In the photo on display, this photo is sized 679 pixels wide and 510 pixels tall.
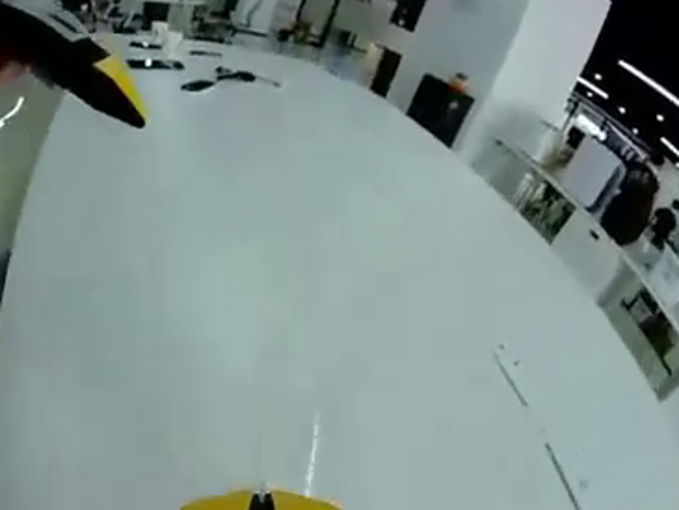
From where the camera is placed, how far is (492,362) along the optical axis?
493 mm

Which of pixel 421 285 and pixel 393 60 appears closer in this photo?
pixel 421 285

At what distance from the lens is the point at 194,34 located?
4.501m

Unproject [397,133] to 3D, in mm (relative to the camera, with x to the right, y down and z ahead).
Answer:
(192, -383, 1194)

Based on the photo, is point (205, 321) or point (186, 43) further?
point (186, 43)

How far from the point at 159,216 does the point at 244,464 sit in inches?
12.42

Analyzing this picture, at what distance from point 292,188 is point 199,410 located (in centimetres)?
41.4

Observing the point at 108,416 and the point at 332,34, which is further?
the point at 332,34

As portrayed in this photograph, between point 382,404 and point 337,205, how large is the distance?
0.357 metres

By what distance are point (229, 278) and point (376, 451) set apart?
234mm

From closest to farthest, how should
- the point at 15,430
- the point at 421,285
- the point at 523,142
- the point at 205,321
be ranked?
the point at 15,430
the point at 205,321
the point at 421,285
the point at 523,142

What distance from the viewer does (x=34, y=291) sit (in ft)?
0.938

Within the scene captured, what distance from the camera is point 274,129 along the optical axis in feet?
2.679

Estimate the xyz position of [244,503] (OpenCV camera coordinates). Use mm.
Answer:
(-22, 65, 86)

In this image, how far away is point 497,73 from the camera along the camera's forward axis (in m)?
2.427

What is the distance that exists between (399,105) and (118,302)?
10.869 feet

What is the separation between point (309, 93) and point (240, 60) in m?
0.362

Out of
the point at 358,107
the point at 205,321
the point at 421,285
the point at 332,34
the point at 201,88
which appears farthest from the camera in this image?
the point at 332,34

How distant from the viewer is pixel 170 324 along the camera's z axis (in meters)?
0.331

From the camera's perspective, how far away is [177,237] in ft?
1.398

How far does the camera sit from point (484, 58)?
8.209 feet

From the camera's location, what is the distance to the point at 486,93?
2.520m

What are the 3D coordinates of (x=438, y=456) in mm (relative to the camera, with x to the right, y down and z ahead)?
(105, 190, 340)
